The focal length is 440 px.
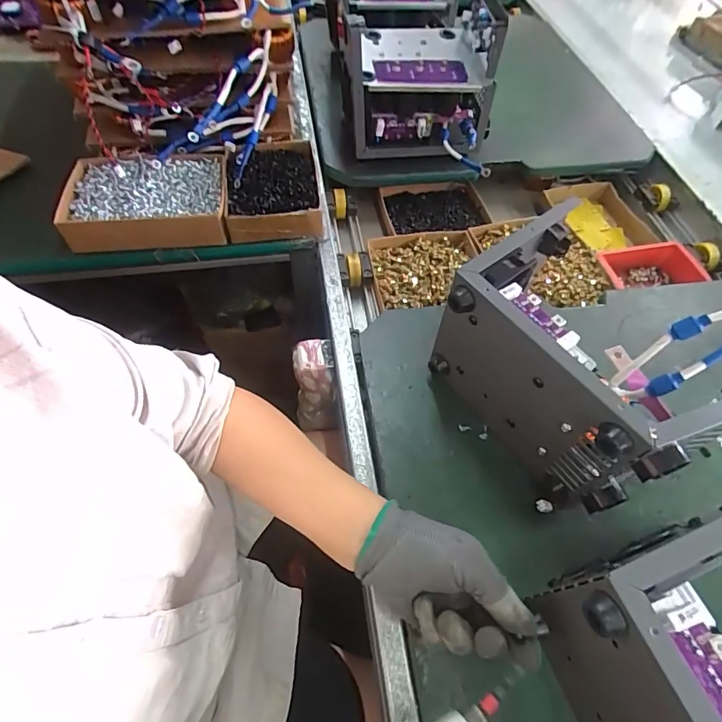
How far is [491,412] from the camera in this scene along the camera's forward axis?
45.7 centimetres

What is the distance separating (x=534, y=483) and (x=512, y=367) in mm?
122

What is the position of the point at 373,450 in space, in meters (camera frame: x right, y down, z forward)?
(0.013, 0.093, 0.461)

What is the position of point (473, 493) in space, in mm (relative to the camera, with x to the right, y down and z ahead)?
(112, 132, 442)

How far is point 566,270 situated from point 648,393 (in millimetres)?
346

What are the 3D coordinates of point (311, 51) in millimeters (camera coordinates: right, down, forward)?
(-105, -654, 939)

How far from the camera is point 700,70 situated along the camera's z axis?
93.5cm

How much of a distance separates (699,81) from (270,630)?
4.148 feet

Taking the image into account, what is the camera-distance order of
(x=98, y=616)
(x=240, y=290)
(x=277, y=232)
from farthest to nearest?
1. (x=240, y=290)
2. (x=277, y=232)
3. (x=98, y=616)

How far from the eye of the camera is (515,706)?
1.140ft

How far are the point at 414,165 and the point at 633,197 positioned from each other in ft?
1.33

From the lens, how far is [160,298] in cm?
90.5

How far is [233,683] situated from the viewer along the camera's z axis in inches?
17.58

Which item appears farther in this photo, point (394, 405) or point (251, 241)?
point (251, 241)

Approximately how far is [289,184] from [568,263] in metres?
0.43

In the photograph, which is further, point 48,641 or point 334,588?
point 334,588

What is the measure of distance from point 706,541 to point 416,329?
34.7 cm

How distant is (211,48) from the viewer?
1.923ft

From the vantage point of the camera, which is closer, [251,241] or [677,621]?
[677,621]

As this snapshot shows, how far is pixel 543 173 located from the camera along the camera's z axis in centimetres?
77.1

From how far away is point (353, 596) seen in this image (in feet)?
2.07

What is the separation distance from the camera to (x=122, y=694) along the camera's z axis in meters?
0.28

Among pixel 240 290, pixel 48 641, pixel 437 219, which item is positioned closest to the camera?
pixel 48 641
